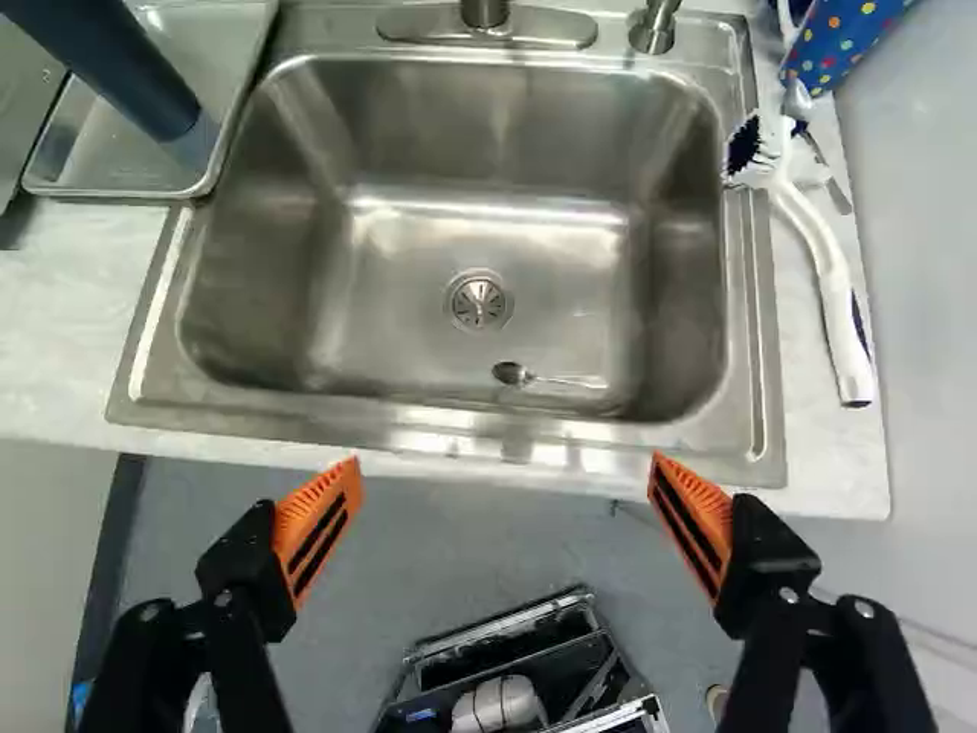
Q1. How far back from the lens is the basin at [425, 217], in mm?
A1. 572 millimeters from the camera.

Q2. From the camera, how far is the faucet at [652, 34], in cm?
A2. 39.1 centimeters.

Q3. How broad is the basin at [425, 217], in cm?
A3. The basin at [425, 217]: about 61.4 centimeters.

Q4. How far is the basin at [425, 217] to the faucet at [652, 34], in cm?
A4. 36.0 centimeters or so.

